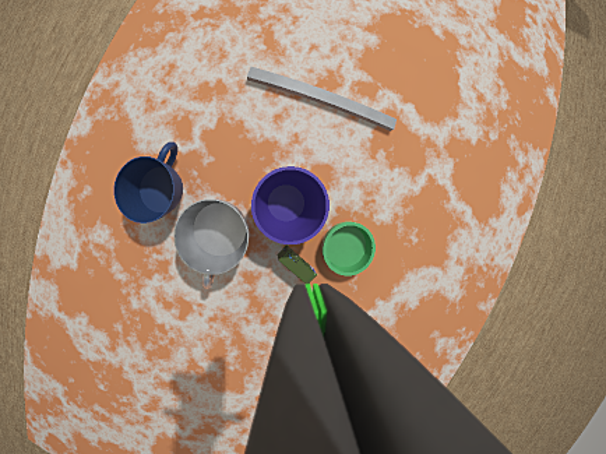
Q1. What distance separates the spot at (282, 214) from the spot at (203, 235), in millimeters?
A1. around 116 mm

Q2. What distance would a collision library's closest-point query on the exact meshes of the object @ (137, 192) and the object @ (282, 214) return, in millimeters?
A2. around 94 mm

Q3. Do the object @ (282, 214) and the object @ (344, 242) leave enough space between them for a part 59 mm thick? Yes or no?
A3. no

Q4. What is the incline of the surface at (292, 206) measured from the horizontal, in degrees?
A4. around 0°

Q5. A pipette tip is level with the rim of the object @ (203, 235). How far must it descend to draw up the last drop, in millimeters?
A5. around 73 mm

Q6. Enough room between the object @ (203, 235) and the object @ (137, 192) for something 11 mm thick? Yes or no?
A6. yes

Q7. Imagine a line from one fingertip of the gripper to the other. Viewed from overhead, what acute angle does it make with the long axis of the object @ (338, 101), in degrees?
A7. around 18°

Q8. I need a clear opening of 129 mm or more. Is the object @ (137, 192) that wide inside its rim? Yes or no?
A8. no

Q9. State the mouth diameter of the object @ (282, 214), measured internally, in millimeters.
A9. around 83 mm

